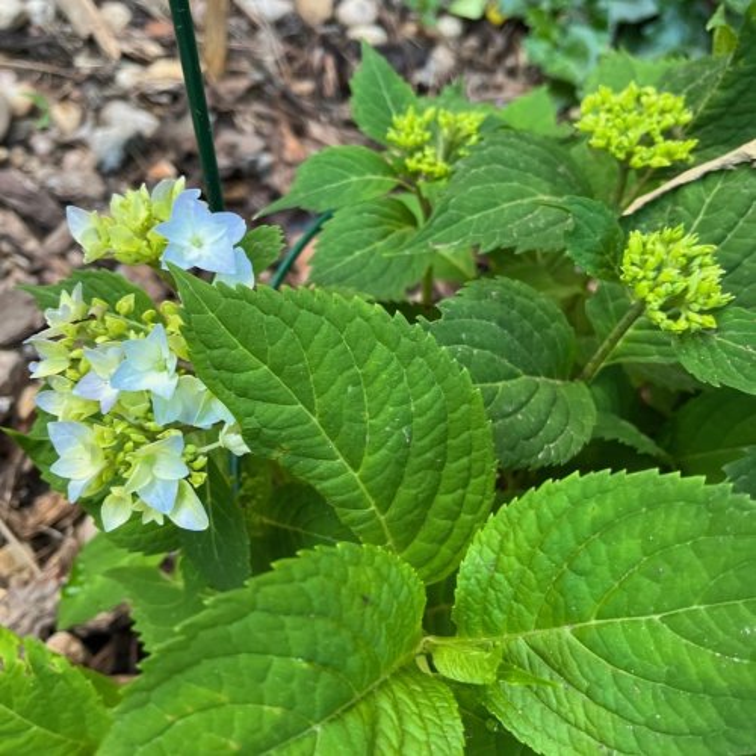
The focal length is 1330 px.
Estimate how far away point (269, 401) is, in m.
0.44
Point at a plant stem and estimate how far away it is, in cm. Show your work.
Pixel: (611, 342)
Opposite edges: (582, 380), (641, 303)
Span in pixels = √((641 − 582)² + (380 − 303)²) = 97 px
Real span ≈ 4.0 cm
Distance from the camera = focal length × real span / span in pixels = 1330 × 4.0 / 97 = 54.8 cm
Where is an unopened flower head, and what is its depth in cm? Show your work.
Pixel: (637, 126)
Opposite edges: (581, 109), (696, 142)
Span in pixels = √((696 − 581)² + (142 − 109)²) = 120 px
Real span ≈ 5.1 cm
Distance from the camera = focal length × real span / span in pixels = 1330 × 5.1 / 120 = 56.5 cm
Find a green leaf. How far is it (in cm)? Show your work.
Pixel: (353, 413)
Opposite edges: (177, 274), (480, 519)
Span in pixels = √((480 − 177)² + (519 − 274)²) = 390 px
Real span ≈ 13.3 cm
Distance from the camera = focal length × real span / span in pixels = 1330 × 13.3 / 390 = 45.4 cm
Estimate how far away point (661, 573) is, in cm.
43.1
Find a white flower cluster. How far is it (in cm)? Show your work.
Pixel: (138, 381)
Opposite edges: (111, 529), (162, 194)
Span in pixels = √((162 − 111)² + (529 − 194)²) = 339 px
Real span ≈ 11.5 cm
Distance from the camera = focal length × real span / span in pixels = 1330 × 11.5 / 339 = 45.1 cm
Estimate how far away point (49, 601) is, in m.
0.68
